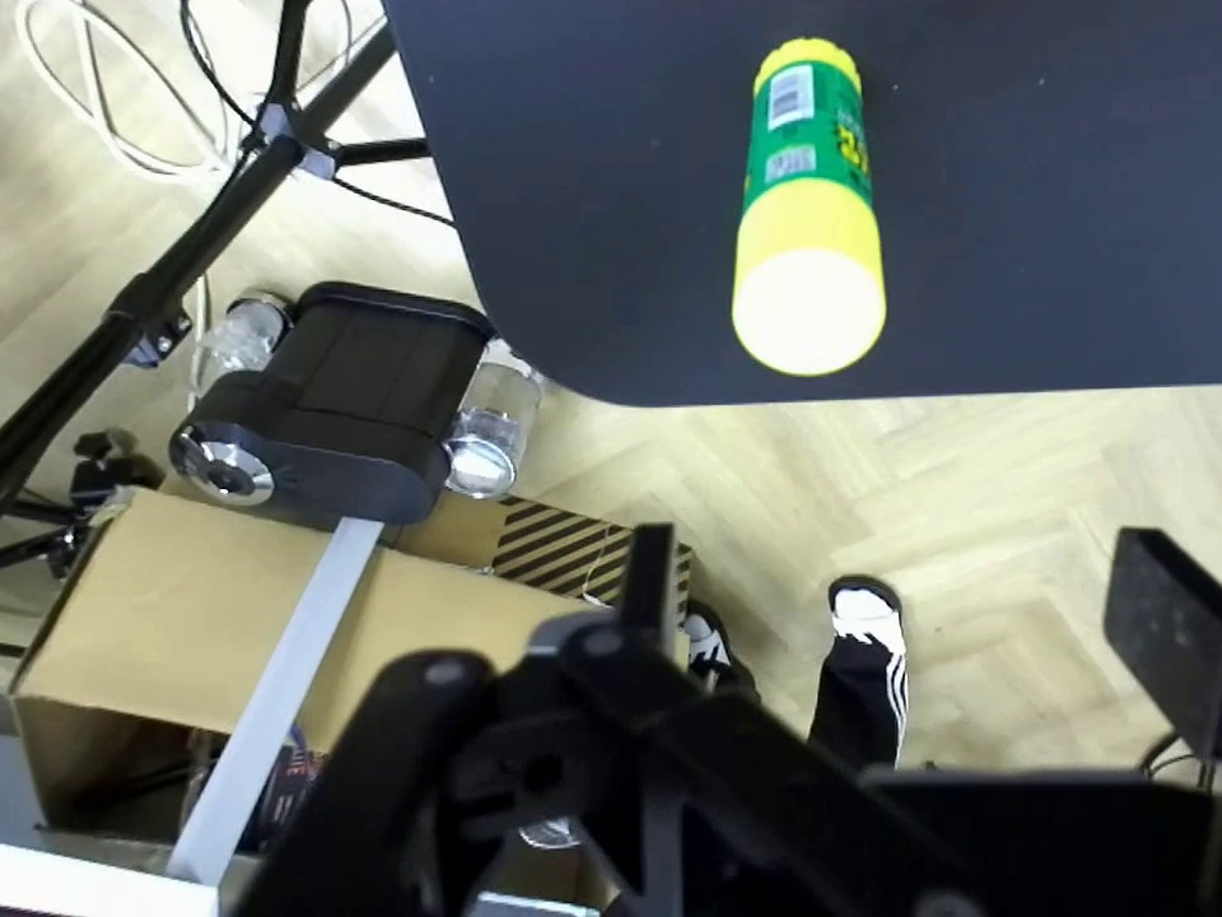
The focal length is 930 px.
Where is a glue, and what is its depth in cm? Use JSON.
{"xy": [806, 191], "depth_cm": 19.9}
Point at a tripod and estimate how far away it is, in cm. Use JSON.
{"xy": [99, 357], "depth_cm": 47.0}
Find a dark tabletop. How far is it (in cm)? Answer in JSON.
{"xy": [1116, 229], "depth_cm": 29.3}
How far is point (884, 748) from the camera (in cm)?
145.9
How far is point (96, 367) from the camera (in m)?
0.47
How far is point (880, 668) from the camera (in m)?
1.53
